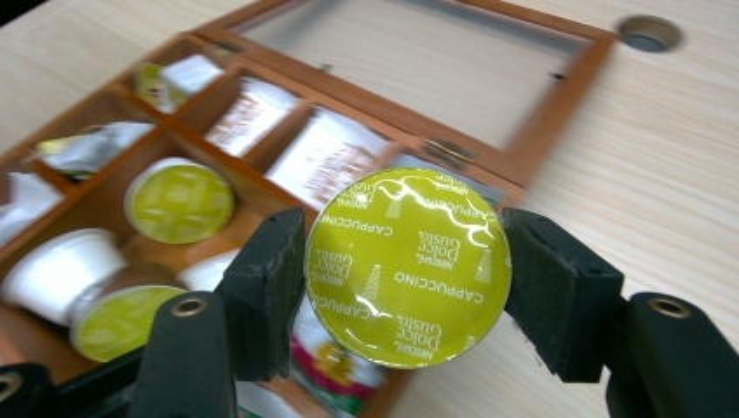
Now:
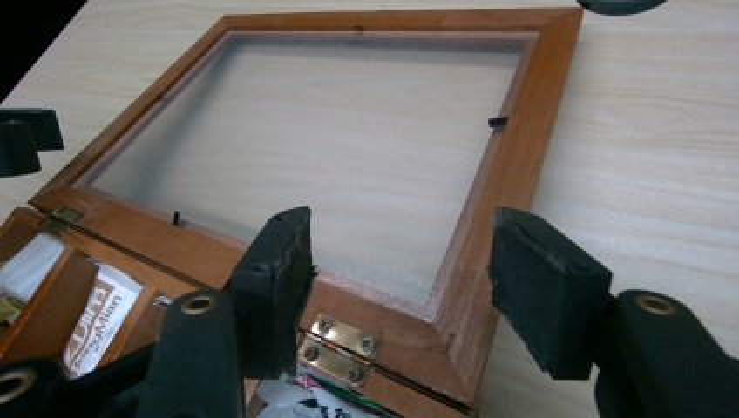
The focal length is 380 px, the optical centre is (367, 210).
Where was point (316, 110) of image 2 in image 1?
[414, 47]
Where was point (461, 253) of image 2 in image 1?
[527, 128]
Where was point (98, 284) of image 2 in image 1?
[244, 98]
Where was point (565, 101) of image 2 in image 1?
[594, 90]
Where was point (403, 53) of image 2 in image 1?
[488, 30]
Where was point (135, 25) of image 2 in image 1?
out of view
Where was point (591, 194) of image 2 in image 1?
[598, 144]
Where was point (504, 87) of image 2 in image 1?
[556, 71]
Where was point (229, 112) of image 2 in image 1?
[340, 29]
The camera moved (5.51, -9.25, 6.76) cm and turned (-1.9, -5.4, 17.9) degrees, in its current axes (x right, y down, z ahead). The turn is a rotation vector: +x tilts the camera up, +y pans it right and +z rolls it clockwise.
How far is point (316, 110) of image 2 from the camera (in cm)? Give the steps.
Match in image 1: (414, 47)
Lens distortion: small
Corrected for the turn = (414, 47) rotated by (1.9, 5.4, -17.9) degrees = (395, 18)
Disparity in y = 18 - 110 = -92 px
Pixels from centre = 18 - 210 = -192 px
Depth = (focal length × move down - pixels from centre × move ahead) / disparity = (380 × (-9.25) - (-192) × 6.76) / (-92) = (-3515 - (-1297.92)) / (-92) = -2217.08 / (-92) = 24.1 cm
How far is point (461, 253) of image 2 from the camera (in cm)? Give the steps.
Match in image 1: (527, 128)
Lens distortion: small
Corrected for the turn = (527, 128) rotated by (1.9, 5.4, -17.9) degrees = (535, 58)
Disparity in y = 58 - 253 = -195 px
Pixels from centre = 58 - 210 = -152 px
Depth = (focal length × move down - pixels from centre × move ahead) / disparity = (380 × (-9.25) - (-152) × 6.76) / (-195) = (-3515 - (-1027.52)) / (-195) = -2487.48 / (-195) = 12.8 cm
